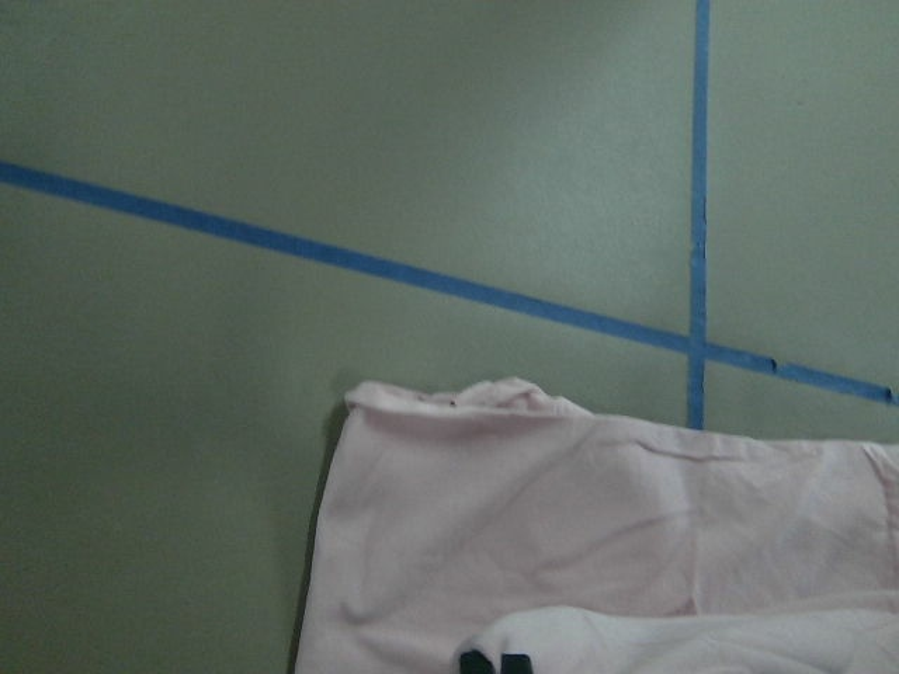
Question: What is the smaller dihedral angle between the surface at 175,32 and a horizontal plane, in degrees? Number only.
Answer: 0

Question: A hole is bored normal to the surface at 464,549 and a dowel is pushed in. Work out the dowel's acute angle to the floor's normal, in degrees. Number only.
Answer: 0

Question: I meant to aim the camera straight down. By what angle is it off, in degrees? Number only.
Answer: 22

